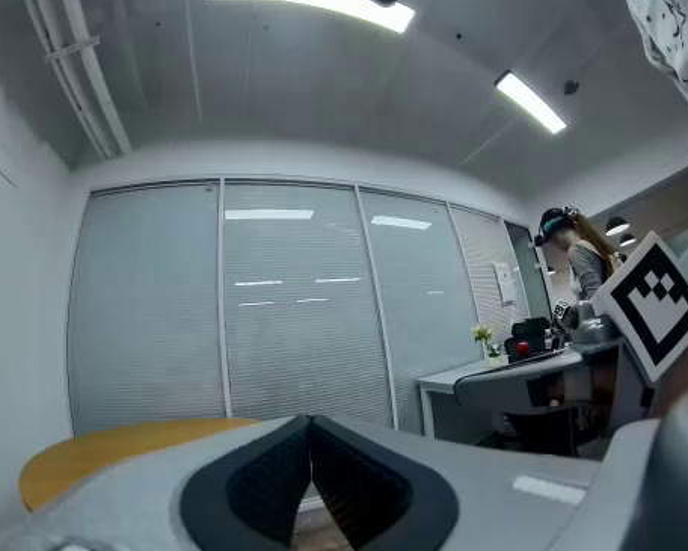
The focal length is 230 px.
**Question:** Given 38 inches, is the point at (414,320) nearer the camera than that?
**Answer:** No.

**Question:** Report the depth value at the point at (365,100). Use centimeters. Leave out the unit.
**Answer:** 245.9

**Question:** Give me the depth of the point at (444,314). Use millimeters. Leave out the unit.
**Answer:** 1959

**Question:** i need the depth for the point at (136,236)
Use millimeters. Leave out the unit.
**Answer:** 1212

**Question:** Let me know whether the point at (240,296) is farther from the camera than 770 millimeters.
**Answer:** Yes.

